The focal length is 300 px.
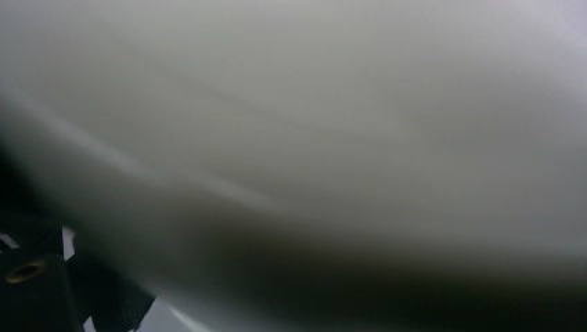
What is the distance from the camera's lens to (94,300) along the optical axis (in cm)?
6.0

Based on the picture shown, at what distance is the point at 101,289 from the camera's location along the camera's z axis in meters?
0.060
